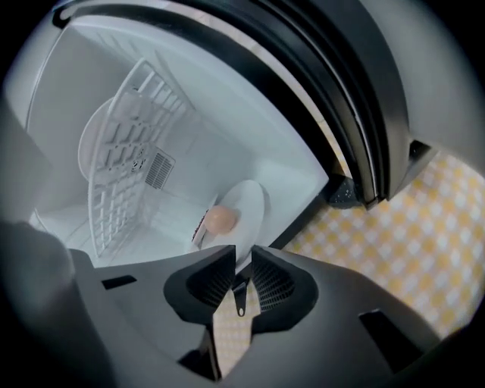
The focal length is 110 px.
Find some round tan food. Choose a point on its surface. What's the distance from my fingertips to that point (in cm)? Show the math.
Where the fingertips would meet: pixel (236, 243), depth: about 10.7 cm
Round tan food: pixel (223, 219), depth: about 15.0 cm
Ahead = object depth - fingertip depth = 15.0 - 10.7 = 4.3 cm
Right of the fingertips: about -2.0 cm
Down from the fingertips: about -1.4 cm
Distance = sqrt(ahead^2 + right^2 + down^2) = sqrt(4.3^2 + (-2.0)^2 + (-1.4)^2) = 4.9 cm
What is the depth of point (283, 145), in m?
0.10
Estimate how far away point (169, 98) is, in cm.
13.0
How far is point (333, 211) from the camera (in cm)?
12.3
